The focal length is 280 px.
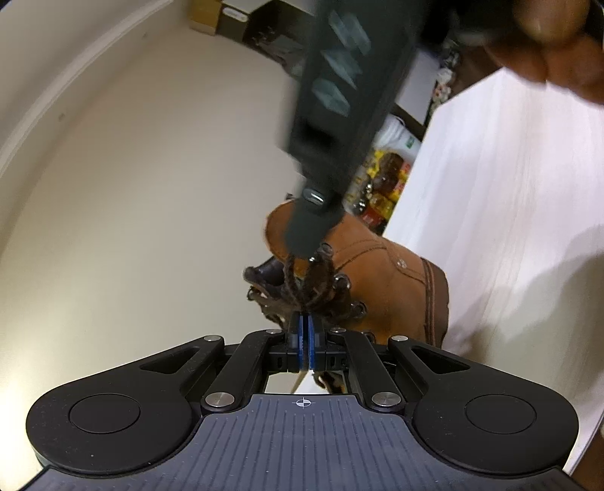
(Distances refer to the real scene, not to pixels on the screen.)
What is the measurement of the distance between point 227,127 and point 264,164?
0.391 metres

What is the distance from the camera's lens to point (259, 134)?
192.8cm

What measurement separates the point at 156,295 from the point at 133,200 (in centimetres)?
63.6

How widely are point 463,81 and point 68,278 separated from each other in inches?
130.74

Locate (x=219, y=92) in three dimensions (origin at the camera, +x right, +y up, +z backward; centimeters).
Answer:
(-61.6, 116.7, -183.3)

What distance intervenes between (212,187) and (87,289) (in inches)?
42.91

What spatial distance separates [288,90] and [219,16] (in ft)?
2.962

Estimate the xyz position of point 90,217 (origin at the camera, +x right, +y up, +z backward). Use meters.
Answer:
(-1.395, 0.205, -1.478)

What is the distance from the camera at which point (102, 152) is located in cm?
152.6

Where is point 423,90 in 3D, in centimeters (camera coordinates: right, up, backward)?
(102.9, 134.0, -198.2)

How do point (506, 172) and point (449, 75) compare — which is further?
point (449, 75)

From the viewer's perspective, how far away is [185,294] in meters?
1.699

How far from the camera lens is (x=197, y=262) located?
1743 mm

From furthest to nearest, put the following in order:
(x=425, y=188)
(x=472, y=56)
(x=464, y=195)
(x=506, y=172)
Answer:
(x=472, y=56) > (x=425, y=188) > (x=464, y=195) > (x=506, y=172)

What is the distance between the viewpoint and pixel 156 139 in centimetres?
167.2

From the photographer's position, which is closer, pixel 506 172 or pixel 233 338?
pixel 506 172

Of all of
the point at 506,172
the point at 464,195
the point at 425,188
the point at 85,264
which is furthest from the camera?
the point at 85,264

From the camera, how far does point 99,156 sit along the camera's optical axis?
1.517 meters

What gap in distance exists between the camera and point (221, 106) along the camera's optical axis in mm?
1834

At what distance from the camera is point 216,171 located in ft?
5.956

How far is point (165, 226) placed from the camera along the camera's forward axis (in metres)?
1.682

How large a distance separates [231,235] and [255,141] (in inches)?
27.67
